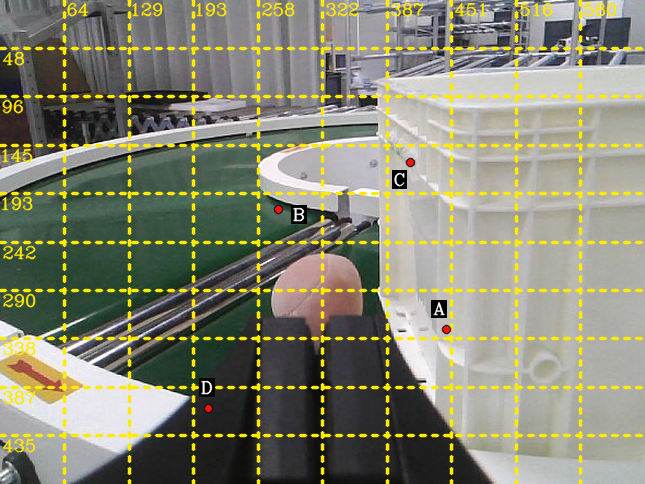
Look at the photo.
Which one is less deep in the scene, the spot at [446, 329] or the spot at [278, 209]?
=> The spot at [446, 329].
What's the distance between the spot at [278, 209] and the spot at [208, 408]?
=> 822 millimeters.
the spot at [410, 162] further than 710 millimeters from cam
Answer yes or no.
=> No.
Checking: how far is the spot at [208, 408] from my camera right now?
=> 85 millimeters.
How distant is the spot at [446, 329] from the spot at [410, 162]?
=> 123 millimeters.
